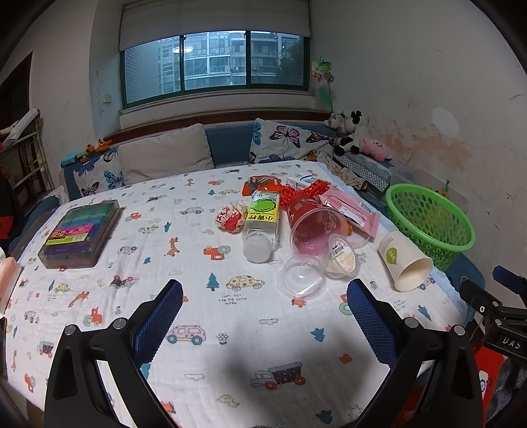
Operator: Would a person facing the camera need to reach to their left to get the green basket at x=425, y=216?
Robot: yes
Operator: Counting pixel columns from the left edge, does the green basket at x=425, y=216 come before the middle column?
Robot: no
